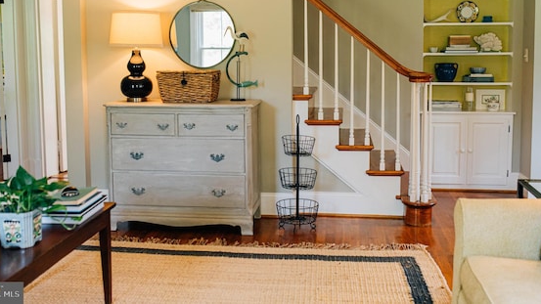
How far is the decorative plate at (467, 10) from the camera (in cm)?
525.0
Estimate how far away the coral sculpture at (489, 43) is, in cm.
516.4
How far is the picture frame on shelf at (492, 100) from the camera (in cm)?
525.4
